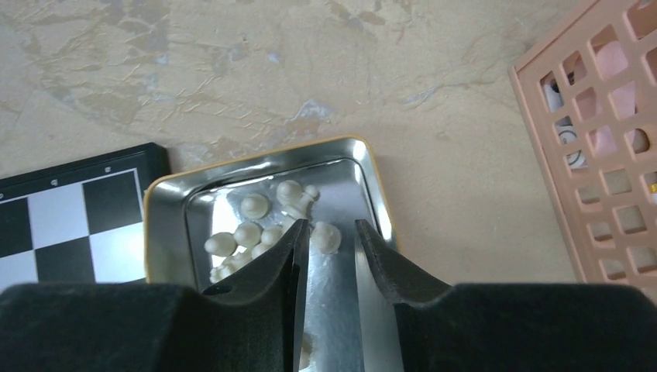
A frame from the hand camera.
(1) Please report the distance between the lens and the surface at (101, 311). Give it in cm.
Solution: Estimated at 3.2 cm.
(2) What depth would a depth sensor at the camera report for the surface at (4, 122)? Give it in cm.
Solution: It's 22.0 cm away.
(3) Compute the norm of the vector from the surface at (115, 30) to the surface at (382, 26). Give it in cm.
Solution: Around 18.5 cm, point to point.
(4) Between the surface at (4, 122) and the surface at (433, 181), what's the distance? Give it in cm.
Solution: Roughly 28.4 cm.
